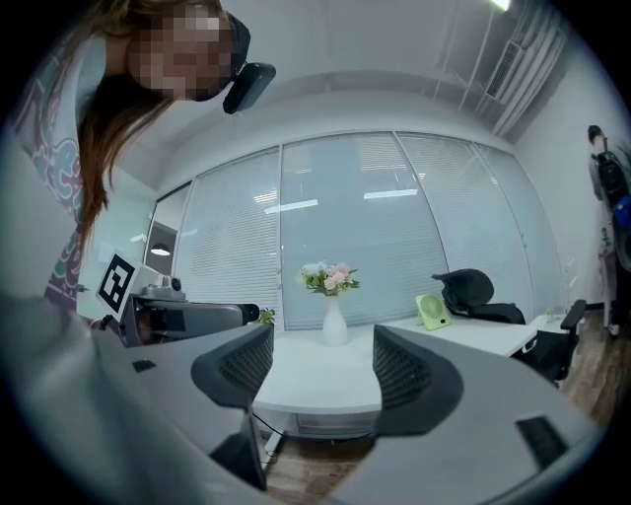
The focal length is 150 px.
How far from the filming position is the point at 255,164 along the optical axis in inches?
47.75

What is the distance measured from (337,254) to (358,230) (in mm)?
211

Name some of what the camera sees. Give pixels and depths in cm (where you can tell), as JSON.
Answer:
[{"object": "black office chair", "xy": [472, 291]}, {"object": "small green fan", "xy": [431, 311], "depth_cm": 54.6}]

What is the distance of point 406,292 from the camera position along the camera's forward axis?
80.5cm

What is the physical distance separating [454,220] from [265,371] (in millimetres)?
1332

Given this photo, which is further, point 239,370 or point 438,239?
point 438,239

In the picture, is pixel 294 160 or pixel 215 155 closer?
pixel 294 160

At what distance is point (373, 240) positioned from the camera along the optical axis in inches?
35.44

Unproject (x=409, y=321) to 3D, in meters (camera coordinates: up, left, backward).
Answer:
(-0.356, -0.503, -0.705)

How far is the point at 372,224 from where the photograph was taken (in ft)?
3.03

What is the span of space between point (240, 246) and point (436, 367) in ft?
3.79

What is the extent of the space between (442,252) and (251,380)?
1.15 metres

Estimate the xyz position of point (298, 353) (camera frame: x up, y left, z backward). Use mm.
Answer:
(-352, 72, -479)

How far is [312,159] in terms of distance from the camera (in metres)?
1.12

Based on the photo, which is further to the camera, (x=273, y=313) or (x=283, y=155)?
(x=283, y=155)

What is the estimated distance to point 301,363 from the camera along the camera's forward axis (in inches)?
15.74

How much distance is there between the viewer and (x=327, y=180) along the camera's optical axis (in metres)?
1.05

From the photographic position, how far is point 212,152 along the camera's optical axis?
136.9cm
